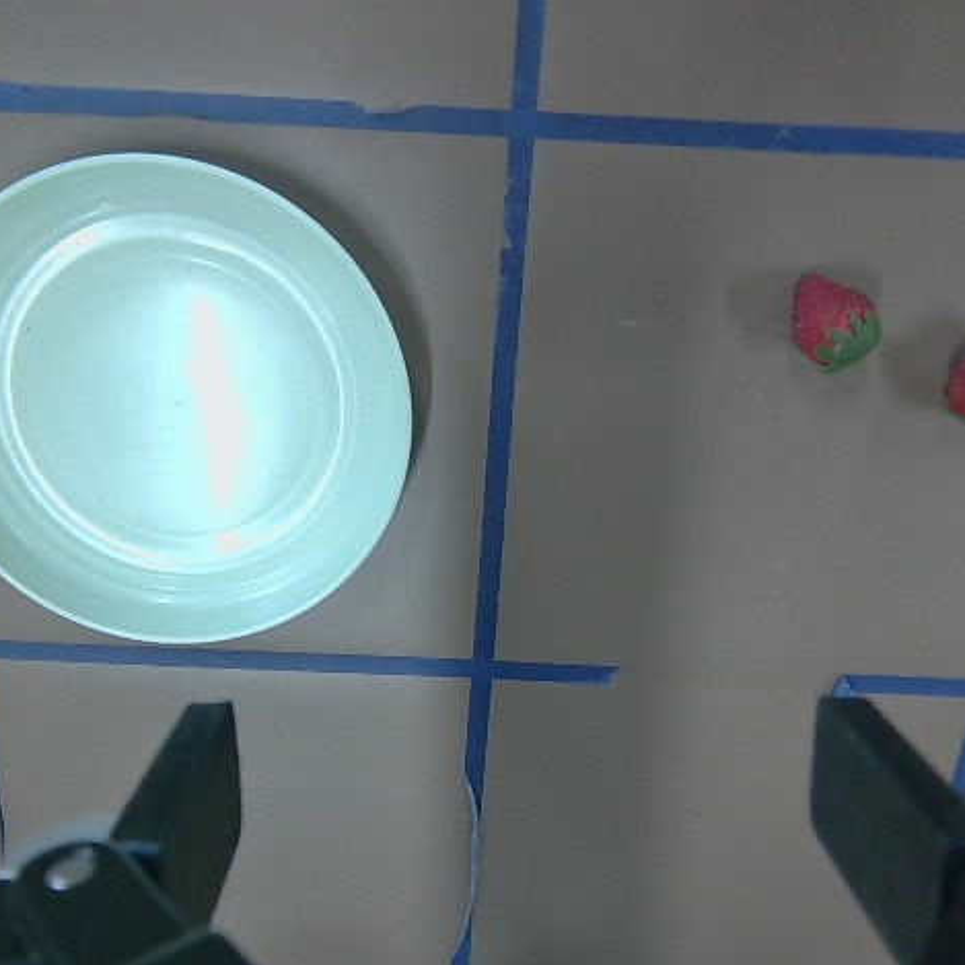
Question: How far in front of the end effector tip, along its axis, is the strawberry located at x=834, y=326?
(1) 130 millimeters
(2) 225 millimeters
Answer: 2

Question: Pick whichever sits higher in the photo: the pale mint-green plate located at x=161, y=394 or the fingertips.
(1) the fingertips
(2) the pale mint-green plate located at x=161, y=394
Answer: 2

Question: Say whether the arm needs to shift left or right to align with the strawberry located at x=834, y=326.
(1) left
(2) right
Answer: 2

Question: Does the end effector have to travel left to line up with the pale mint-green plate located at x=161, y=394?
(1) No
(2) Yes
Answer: 2

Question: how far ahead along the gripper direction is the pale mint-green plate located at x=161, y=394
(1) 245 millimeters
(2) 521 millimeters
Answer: 1

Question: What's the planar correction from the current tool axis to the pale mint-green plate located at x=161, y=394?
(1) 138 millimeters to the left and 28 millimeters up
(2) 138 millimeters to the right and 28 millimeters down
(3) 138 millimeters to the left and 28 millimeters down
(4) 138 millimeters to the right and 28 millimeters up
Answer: 1

